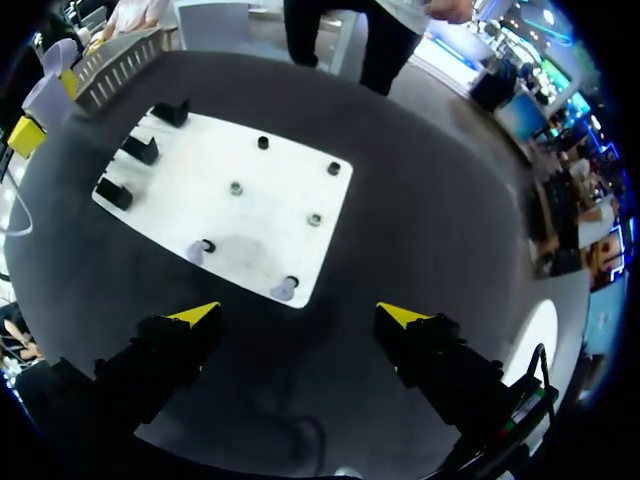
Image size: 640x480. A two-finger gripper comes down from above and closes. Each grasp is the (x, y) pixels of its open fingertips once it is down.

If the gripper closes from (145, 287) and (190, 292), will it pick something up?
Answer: No

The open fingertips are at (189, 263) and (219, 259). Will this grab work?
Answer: Yes

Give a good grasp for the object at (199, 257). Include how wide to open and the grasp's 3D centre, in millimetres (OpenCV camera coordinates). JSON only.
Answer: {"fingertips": [[189, 240], [221, 274]], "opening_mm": 43, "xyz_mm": [-89, 20, 167]}

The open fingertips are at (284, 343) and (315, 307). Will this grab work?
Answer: No

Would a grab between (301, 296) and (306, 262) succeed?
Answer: No

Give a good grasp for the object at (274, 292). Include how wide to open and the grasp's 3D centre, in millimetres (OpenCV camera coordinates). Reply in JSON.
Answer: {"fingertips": [[267, 306], [296, 268]], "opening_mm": 41, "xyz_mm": [-21, 45, 171]}

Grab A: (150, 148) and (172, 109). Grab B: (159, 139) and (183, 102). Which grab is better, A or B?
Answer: B

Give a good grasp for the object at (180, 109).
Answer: [[152, 118], [193, 122]]

